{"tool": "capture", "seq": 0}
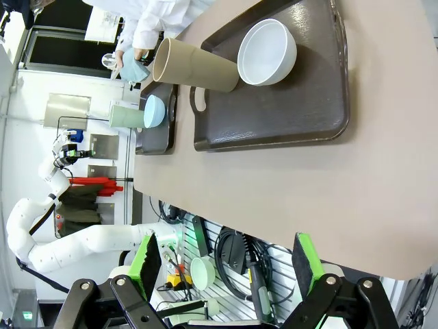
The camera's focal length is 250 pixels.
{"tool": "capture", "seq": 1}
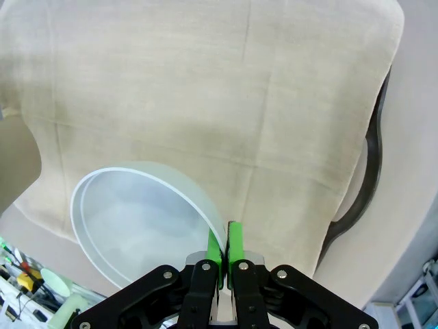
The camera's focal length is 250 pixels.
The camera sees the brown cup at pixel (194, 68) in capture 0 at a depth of 42.3 centimetres.
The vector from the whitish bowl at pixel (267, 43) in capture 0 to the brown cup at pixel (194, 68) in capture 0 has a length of 13.7 centimetres.
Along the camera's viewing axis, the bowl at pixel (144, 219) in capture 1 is 17.5 centimetres out.
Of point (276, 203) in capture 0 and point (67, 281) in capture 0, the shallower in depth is point (276, 203) in capture 0.
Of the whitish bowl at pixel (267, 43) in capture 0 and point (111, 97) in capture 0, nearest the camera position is the whitish bowl at pixel (267, 43) in capture 0.
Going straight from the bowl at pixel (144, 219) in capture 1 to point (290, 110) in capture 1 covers 14.1 centimetres.
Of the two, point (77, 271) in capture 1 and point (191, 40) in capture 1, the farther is point (77, 271) in capture 1.
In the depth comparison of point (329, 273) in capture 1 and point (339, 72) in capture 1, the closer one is point (339, 72) in capture 1.
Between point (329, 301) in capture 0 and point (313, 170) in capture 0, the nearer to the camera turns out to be point (329, 301) in capture 0.
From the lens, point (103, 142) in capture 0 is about 394.4 centimetres away.
